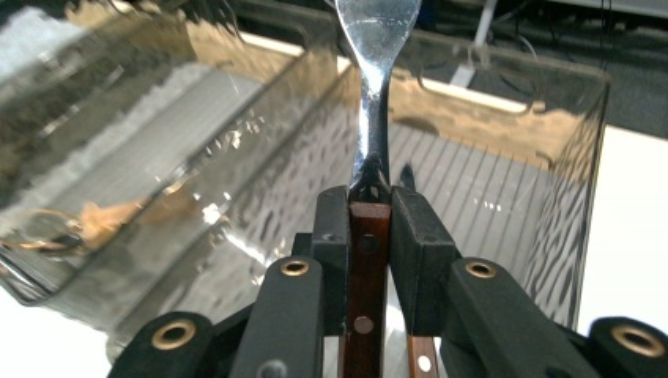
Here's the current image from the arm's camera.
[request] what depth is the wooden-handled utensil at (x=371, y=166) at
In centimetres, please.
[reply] Around 9.3 centimetres
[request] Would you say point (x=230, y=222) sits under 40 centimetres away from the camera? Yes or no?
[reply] Yes
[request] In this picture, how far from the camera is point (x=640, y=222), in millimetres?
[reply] Around 225 millimetres
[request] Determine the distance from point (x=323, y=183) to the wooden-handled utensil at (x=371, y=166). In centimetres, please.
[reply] Around 17.3 centimetres
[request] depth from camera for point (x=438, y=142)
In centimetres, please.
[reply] Around 28.3 centimetres
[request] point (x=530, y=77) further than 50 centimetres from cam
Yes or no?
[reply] No
